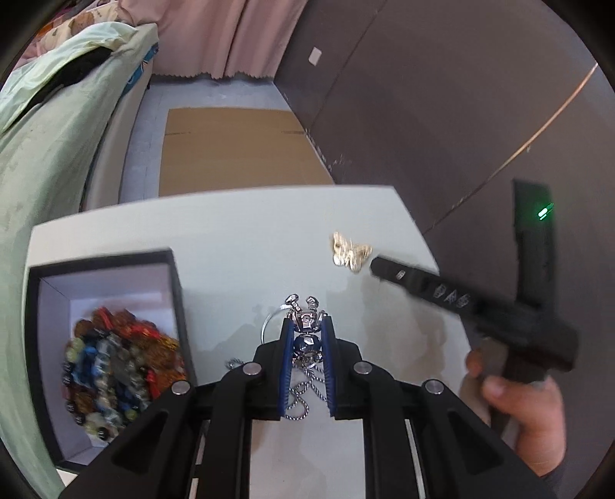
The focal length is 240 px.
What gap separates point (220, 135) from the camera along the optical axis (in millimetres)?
863

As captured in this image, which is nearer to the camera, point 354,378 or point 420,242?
point 354,378

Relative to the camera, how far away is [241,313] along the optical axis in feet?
0.540

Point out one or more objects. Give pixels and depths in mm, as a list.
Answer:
- silver pendant (305, 320): 129 mm
- gold butterfly brooch (351, 253): 220 mm

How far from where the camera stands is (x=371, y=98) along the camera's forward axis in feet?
2.216

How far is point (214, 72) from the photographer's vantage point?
38.75 inches

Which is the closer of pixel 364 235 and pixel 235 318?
pixel 235 318

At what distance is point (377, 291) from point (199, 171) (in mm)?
786

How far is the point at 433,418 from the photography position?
2.01 inches

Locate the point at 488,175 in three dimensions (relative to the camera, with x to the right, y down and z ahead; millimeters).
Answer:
(445, -215, 425)

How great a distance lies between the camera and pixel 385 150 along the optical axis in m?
0.699

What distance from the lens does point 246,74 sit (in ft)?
4.055

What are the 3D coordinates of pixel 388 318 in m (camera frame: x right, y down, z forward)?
(0.076, 0.051, 0.209)

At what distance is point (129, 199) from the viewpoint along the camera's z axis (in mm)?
596

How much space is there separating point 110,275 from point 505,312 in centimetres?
21.3

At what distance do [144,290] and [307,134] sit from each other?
1.153 metres

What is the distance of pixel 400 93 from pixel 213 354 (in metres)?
0.830
